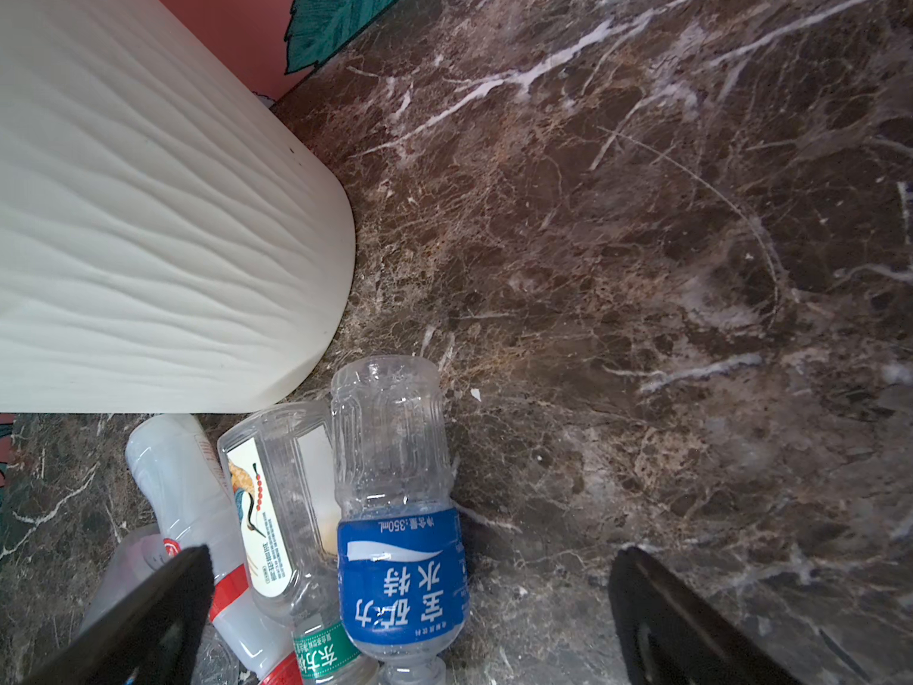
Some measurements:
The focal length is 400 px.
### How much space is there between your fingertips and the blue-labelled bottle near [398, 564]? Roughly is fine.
9 centimetres

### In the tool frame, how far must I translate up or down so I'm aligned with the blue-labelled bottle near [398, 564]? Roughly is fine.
down by 7 centimetres

